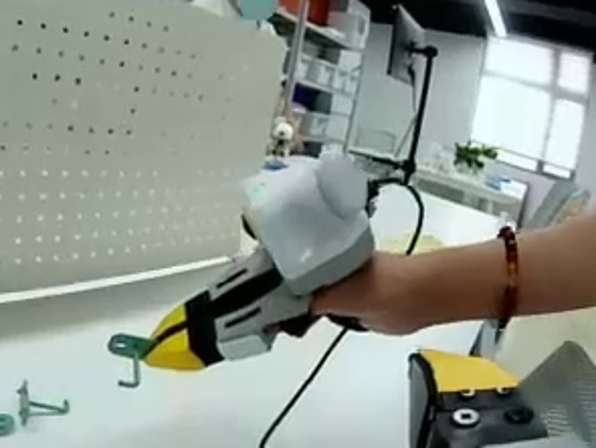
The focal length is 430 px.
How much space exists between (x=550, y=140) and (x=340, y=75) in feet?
10.50

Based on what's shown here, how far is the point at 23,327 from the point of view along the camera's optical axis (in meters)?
0.37

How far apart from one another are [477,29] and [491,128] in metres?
1.37

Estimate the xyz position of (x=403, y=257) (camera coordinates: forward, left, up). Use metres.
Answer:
(0.284, -0.072, -0.023)

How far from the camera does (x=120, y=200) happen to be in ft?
1.59

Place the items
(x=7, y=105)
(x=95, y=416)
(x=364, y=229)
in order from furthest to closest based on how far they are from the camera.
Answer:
1. (x=7, y=105)
2. (x=95, y=416)
3. (x=364, y=229)

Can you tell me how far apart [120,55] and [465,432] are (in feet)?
1.51

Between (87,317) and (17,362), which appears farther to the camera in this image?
(87,317)

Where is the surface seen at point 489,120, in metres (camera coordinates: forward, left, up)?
(5.418, -2.742, 1.300)

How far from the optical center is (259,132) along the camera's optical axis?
65.8cm

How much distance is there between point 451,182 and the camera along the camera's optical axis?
10.774ft

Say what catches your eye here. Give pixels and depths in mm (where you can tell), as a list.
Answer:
- black cable (265, 436)
- green hook (128, 354): 289 mm

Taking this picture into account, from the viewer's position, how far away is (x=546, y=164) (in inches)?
207.20

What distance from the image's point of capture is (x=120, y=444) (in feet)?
0.94

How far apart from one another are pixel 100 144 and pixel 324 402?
37.2cm

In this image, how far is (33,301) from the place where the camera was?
0.42m

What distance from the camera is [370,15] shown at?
17.653 ft

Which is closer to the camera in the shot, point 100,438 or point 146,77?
point 100,438
